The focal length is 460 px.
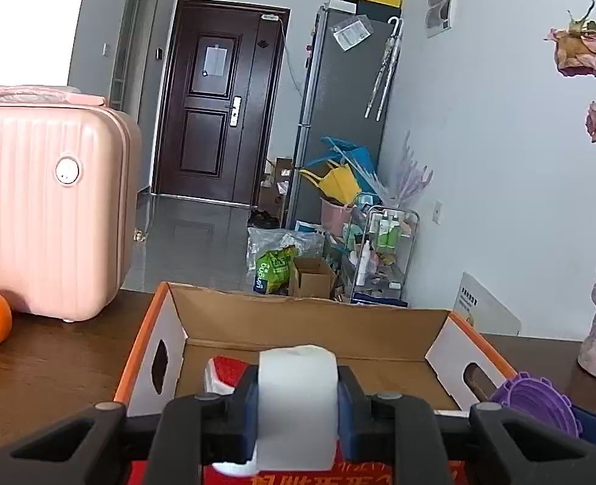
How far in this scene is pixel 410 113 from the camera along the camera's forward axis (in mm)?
2437

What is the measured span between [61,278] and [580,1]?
53.27 inches

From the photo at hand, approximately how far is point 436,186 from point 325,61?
1.362 m

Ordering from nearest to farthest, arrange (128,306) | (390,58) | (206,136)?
(128,306) < (390,58) < (206,136)

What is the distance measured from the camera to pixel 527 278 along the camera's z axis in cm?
116.2

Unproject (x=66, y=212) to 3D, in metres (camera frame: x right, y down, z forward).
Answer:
(-0.235, -0.032, 0.420)

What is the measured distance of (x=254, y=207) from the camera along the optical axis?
15.581 feet

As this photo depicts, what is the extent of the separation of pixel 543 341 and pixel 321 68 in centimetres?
258.5

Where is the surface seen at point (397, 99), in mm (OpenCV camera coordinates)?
(621, -902, 2730)

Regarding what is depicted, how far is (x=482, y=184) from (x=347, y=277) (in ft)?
3.000

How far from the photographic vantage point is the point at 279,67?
4.432 m

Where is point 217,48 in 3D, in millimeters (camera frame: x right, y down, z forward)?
(-821, -1994, 4338)

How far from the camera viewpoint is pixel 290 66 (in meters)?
4.426

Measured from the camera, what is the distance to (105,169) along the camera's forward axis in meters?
0.421

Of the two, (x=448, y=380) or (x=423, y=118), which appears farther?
(x=423, y=118)

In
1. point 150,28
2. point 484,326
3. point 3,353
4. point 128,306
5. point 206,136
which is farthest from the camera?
point 206,136

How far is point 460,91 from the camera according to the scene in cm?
177.3

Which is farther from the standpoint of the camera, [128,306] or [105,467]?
[128,306]

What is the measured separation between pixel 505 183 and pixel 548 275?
1.306 feet

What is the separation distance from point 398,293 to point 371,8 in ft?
6.521

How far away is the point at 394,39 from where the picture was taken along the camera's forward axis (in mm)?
2789

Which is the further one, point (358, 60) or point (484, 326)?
point (358, 60)

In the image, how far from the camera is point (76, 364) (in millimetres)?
397
